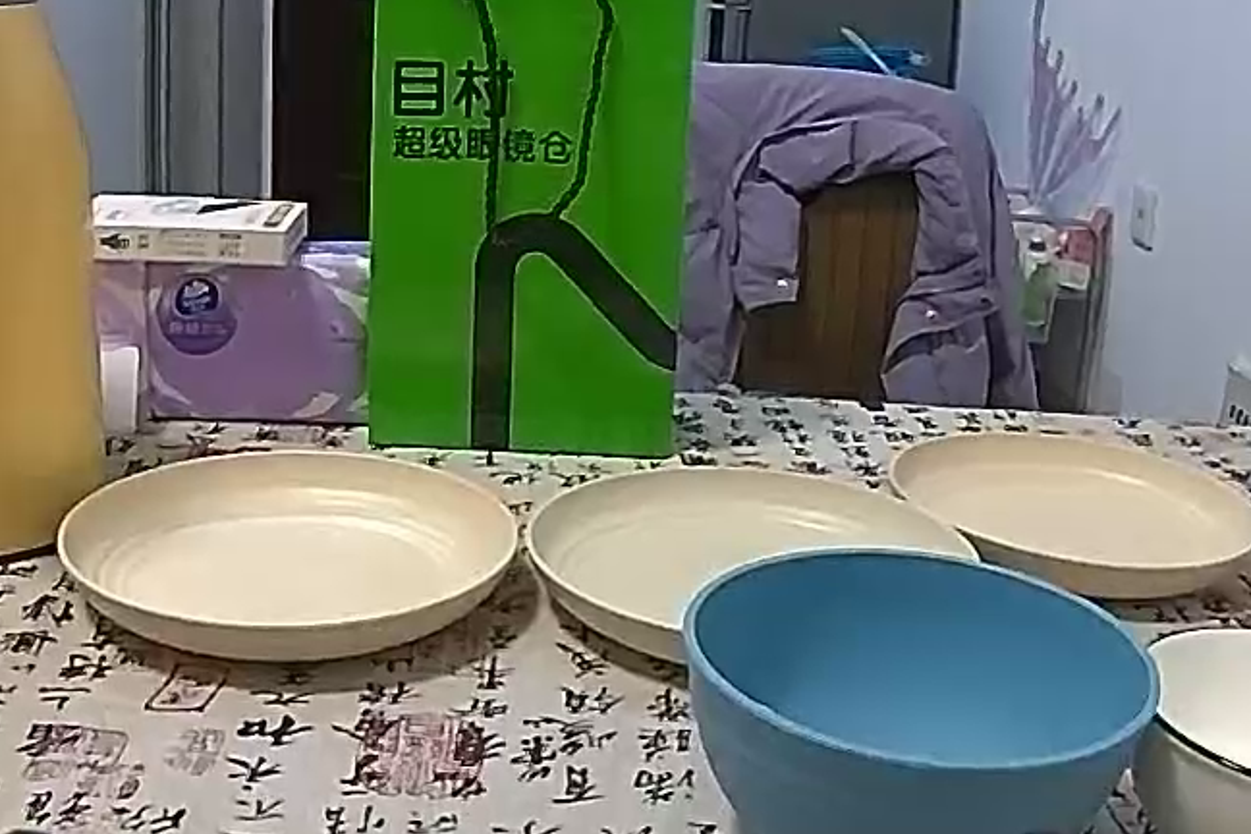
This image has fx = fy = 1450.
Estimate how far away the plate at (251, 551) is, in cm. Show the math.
Real size ≈ 20.2 cm
Edges: (60, 556), (512, 556)
Size in the image = 512 - 60 = 452 px
Distance = focal length × real size / size in the image = 1450 × 20.2 / 452 = 64.8 cm
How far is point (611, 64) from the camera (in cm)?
76.4
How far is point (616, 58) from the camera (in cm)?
76.3
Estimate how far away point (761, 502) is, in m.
0.73
